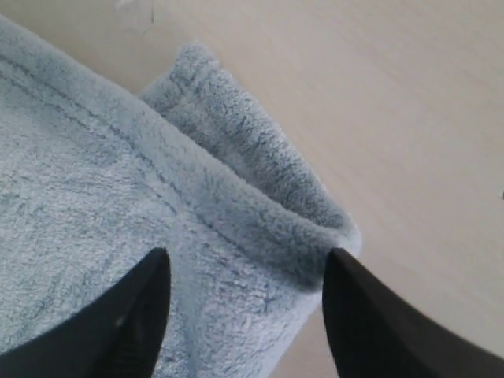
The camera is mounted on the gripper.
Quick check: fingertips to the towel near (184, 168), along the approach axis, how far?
5.2cm
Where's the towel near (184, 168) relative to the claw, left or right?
left
